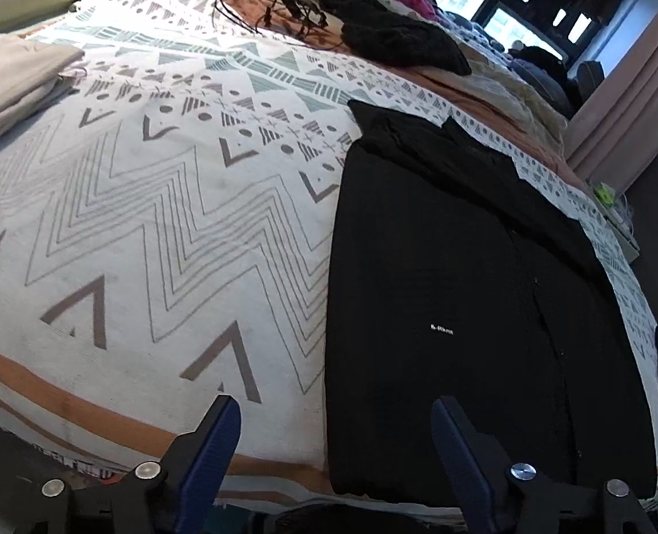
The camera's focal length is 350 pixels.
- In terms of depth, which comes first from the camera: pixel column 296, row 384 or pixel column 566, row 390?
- Pixel column 296, row 384
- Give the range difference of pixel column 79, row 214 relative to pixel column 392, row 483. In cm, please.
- ~5.5cm
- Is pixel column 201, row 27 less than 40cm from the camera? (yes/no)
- No
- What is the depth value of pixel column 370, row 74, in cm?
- ~69.9cm
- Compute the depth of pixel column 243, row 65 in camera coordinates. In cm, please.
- ~47.9cm
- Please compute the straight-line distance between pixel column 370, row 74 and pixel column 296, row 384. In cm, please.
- ~73.1cm
